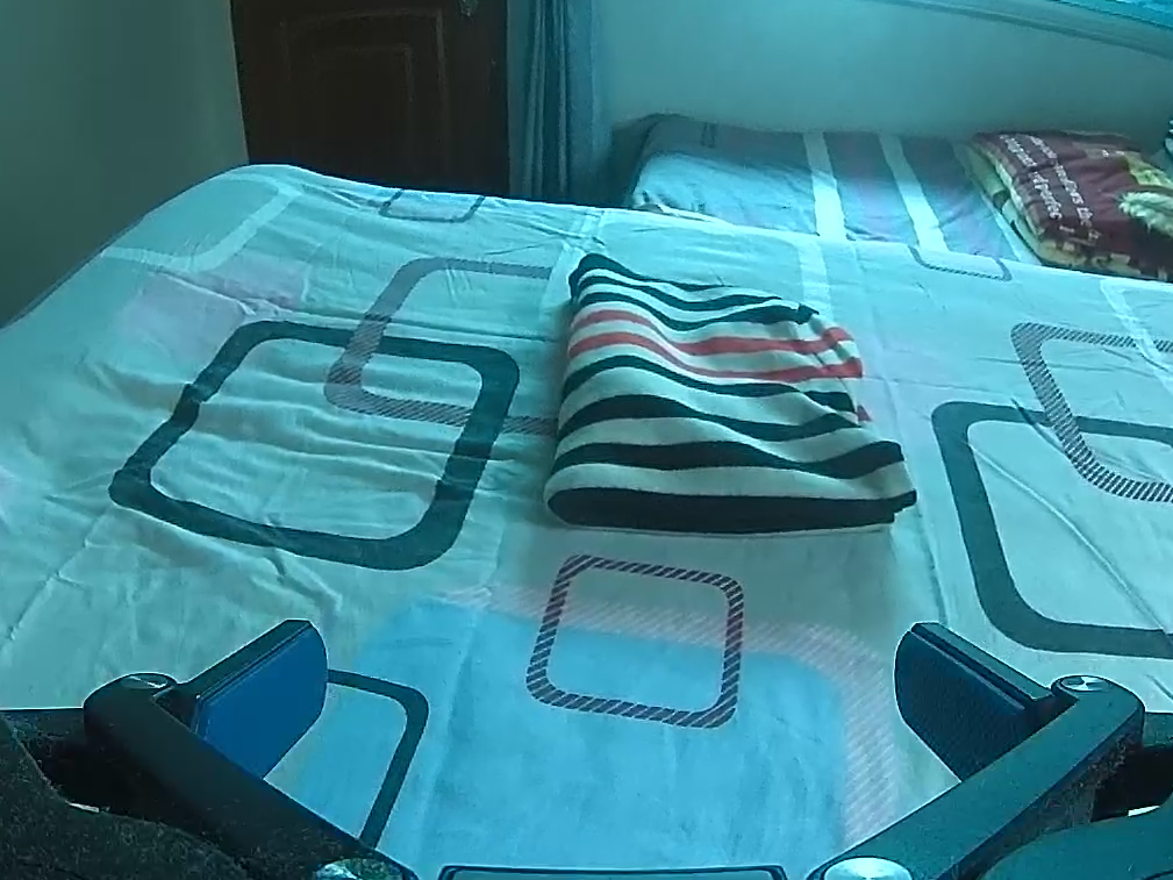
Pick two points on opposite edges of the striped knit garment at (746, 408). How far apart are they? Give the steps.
Actual span ≈ 19.8 cm
Edge pixels: (562, 387), (866, 422)
Span in the image = √((866 − 562)² + (422 − 387)²) = 306 px
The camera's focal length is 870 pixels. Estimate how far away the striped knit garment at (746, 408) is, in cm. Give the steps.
Distance = focal length × actual span ÷ span in the image = 870 × 19.8 ÷ 306 = 56.3 cm
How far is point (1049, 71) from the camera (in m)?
1.962
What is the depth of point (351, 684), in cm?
41.6
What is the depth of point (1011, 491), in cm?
56.5
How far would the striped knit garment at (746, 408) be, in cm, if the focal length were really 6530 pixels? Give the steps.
Distance = focal length × actual span ÷ span in the image = 6530 × 19.8 ÷ 306 = 422.5 cm
